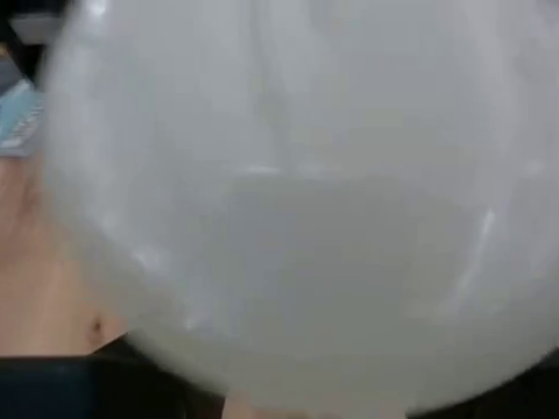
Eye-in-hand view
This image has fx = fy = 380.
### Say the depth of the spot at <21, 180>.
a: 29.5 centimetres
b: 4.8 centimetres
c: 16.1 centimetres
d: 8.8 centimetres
a

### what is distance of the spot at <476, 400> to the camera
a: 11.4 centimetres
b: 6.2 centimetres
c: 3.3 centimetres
b

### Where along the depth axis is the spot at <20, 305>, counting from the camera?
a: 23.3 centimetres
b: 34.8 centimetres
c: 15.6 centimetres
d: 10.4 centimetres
a

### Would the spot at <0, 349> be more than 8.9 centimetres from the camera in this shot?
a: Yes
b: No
a

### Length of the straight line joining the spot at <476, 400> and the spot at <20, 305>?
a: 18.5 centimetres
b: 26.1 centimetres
b

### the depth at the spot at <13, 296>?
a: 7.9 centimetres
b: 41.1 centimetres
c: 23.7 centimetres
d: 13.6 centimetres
c

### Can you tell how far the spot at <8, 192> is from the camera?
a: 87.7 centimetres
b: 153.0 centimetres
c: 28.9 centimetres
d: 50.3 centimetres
c

